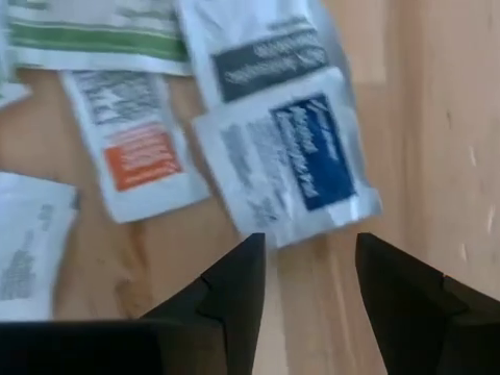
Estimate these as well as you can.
* **fingertip aim correction toward the white packet at [150, 178]:** Left 55 millimeters; up 19 millimeters.
* **depth reading for the white packet at [150, 178]:** 113 millimeters.
